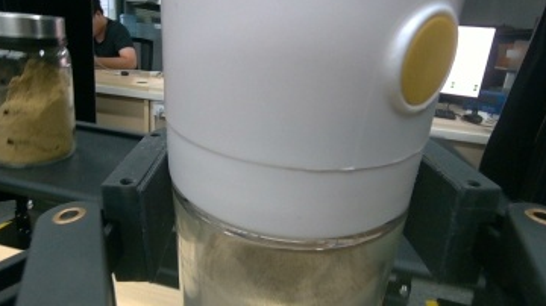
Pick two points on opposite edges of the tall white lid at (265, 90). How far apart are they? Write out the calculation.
Real size ≈ 5.3 cm
Endpoints: (166, 90), (439, 90)
Size in pixels = 439 - 166 = 273 px
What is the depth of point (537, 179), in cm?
105.3
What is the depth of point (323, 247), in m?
0.065
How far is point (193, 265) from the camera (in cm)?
7.8
